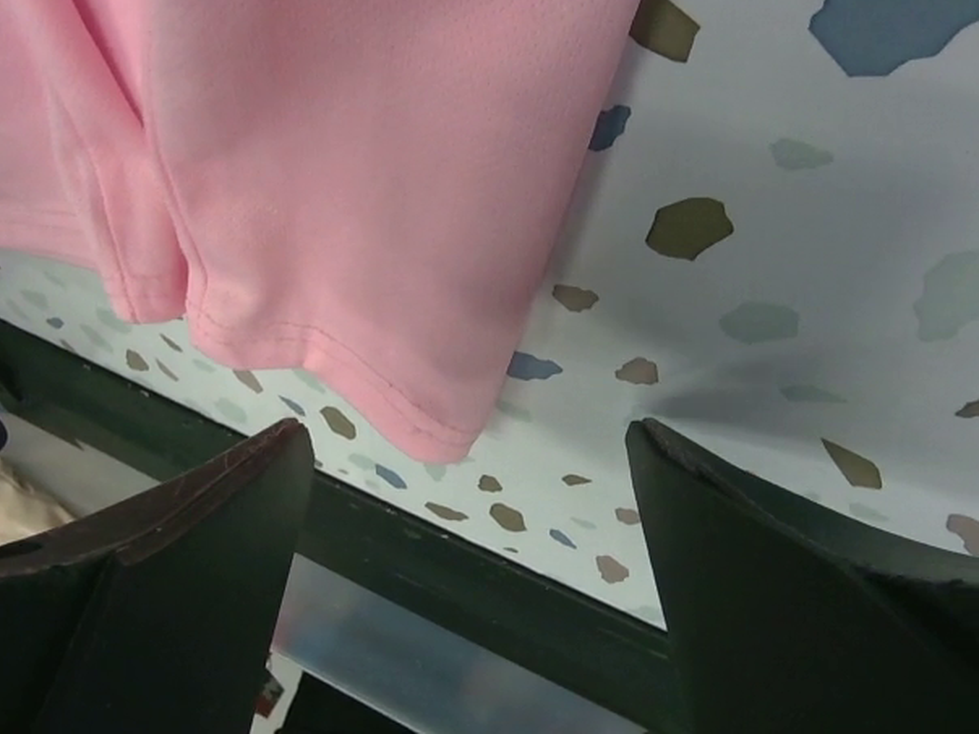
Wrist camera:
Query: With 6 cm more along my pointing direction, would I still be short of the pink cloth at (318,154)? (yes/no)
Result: no
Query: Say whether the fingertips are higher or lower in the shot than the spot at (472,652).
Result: In the shot, the fingertips appear higher than the spot at (472,652).
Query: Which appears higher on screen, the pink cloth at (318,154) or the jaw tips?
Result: In the frame, the pink cloth at (318,154) appears higher than the jaw tips.
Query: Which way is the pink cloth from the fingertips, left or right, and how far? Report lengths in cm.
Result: Around 3.1 cm to the left.
